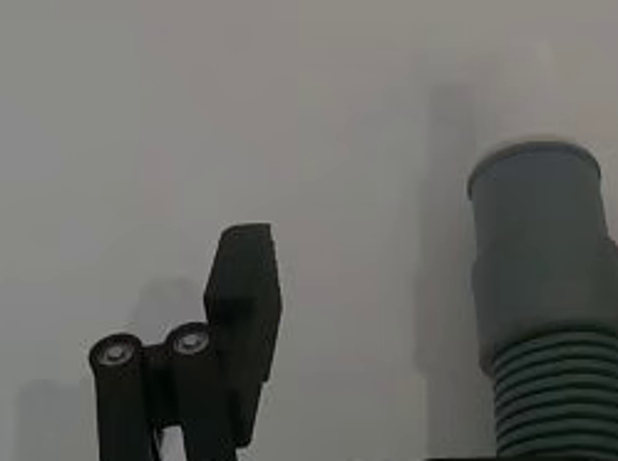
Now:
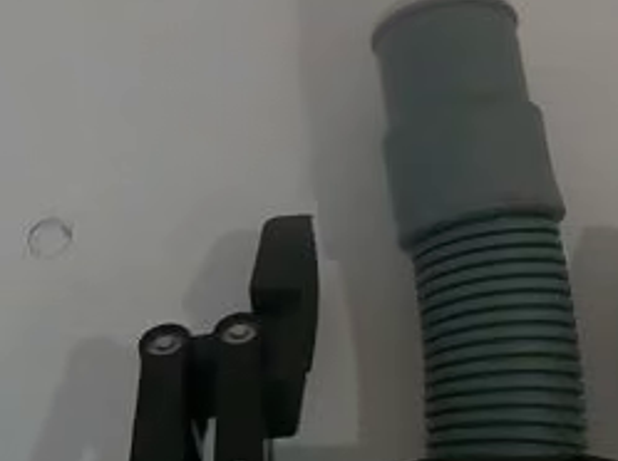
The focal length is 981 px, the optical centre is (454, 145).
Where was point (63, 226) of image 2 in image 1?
hidden
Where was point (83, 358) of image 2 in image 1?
out of view
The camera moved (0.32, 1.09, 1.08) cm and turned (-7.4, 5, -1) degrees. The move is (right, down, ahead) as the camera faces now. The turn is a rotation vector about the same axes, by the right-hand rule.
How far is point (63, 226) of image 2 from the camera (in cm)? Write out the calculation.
In image 1: hidden, so can't triangulate
Estimated depth ≈ 18.9 cm
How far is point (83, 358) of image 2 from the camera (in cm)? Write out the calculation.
In image 1: out of view, so can't triangulate
Estimated depth ≈ 17.9 cm
